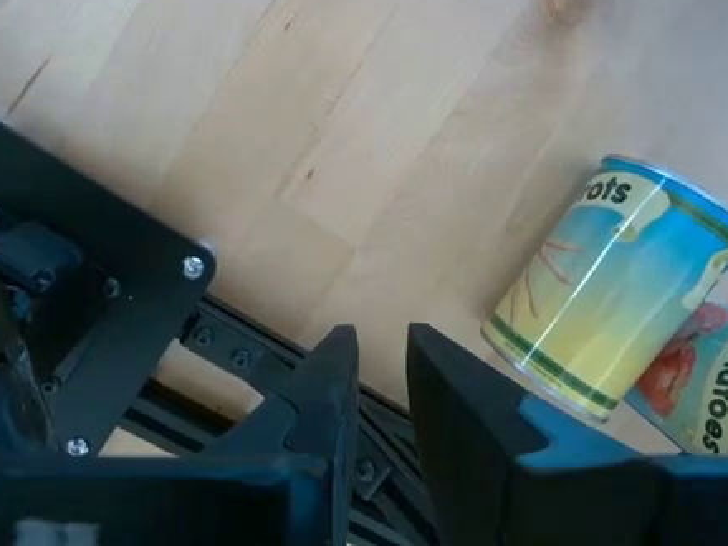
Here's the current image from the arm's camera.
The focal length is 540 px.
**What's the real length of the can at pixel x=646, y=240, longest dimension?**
96 mm

